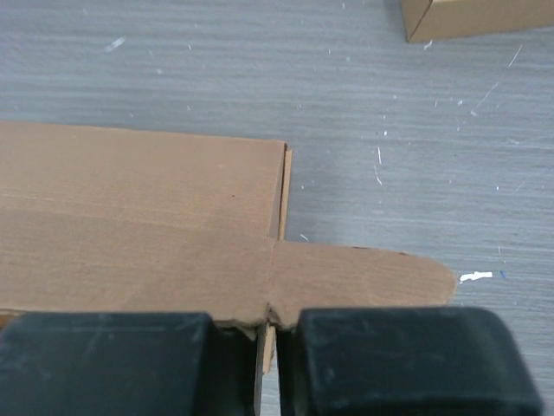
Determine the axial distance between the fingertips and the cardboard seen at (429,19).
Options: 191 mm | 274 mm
274 mm
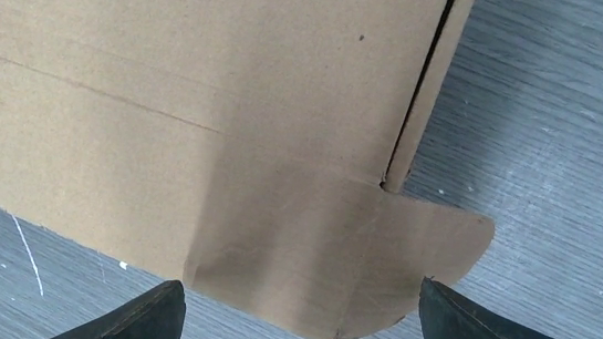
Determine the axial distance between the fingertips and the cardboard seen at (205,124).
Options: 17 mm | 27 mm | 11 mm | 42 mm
27 mm
